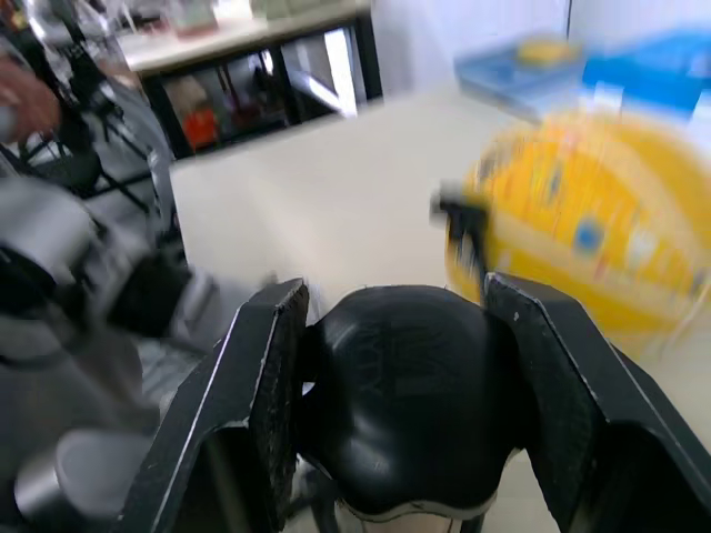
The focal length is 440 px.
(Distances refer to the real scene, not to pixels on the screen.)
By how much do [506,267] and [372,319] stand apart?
0.616 feet

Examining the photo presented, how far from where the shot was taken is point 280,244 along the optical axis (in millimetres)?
513

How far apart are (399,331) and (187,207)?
62.0cm

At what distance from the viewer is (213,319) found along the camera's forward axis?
30.0 cm

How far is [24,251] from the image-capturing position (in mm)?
247

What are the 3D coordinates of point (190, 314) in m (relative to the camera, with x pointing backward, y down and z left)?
(-0.292, 0.034, 0.111)

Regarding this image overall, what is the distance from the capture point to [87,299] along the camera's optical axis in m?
0.273

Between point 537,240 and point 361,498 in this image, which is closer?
point 361,498

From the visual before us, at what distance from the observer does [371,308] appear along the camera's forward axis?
0.085m

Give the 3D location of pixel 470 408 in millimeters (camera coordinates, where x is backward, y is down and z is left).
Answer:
(-70, 23, -19)

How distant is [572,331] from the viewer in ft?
0.222

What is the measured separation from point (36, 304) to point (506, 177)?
0.964 ft

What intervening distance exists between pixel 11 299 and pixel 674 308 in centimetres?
37.8

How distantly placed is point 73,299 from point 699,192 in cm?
36.6

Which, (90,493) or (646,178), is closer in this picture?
(646,178)

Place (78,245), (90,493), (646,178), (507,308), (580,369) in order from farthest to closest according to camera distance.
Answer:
(90,493), (78,245), (646,178), (507,308), (580,369)

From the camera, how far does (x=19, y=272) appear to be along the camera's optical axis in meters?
0.247

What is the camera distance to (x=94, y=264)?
0.905ft

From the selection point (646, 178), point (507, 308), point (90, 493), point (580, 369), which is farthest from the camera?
point (90, 493)

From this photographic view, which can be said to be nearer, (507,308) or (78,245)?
(507,308)

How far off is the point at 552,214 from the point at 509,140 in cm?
6.8

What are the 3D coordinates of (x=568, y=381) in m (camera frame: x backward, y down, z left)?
(-0.063, 0.017, -0.031)

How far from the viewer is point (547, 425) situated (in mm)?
70
